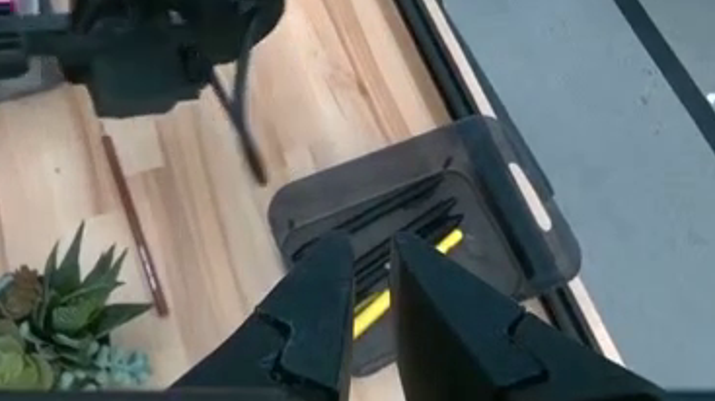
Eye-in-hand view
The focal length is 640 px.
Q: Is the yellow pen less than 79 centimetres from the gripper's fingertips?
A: Yes
